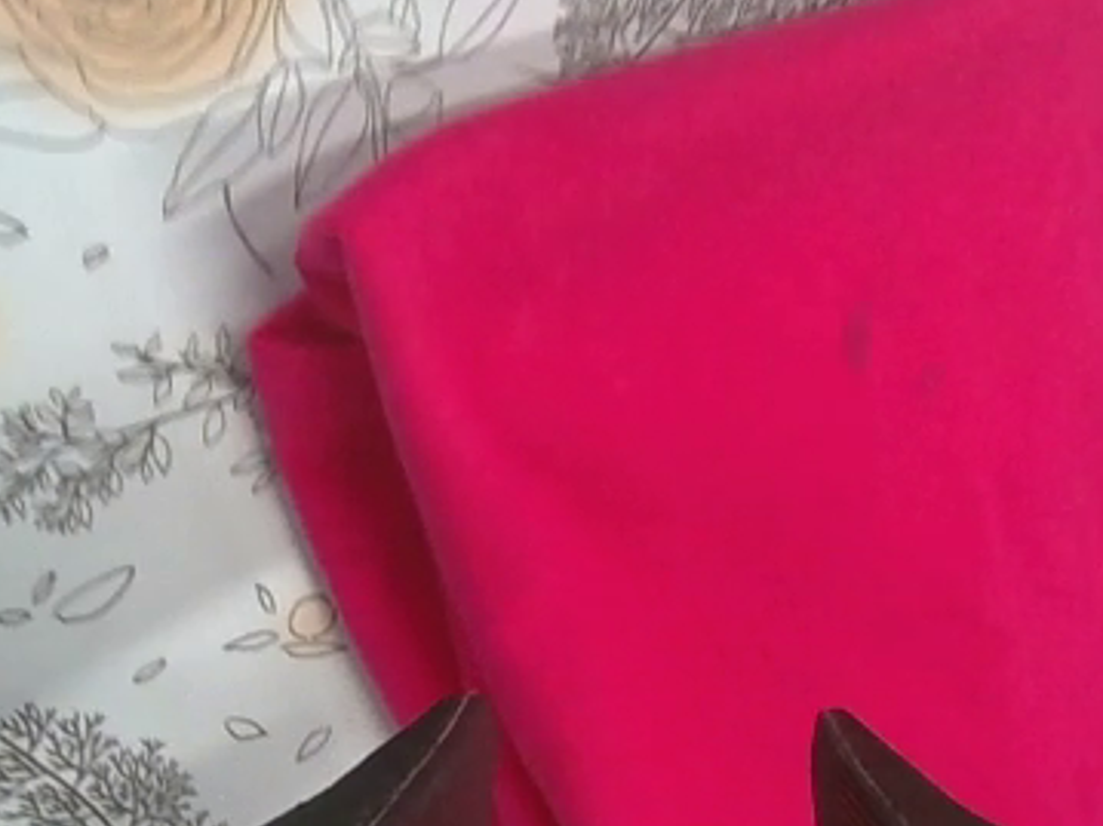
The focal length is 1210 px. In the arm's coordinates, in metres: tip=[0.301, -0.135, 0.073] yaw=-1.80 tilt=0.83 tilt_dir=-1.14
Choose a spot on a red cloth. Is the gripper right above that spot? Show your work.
Red cloth: at (748, 385)
Going straight down, the gripper lands at: (505, 647)
Error right in the image ≈ 0.050 m
Error up in the image ≈ 0.029 m
Image right, in the arm's axes = (cos(yaw), sin(yaw)) = (cos(-1.80), sin(-1.80)) = (-0.227, -0.974)
Image up, in the arm's axes = (-sin(yaw), cos(yaw)) = (0.974, -0.227)
Move = error right * image right + error up * image up = 0.050 * (-0.227, -0.974) + 0.029 * (0.974, -0.227) = (0.017, -0.055) m
Target = tip + move = (0.301, -0.135) + (0.017, -0.055) = (0.318, -0.190) m
Distance to move = sqrt(0.017^2 + (-0.055)^2) = 0.058 m
Lined up (within 0.02 m)? 0.058 >= 0.02, so no
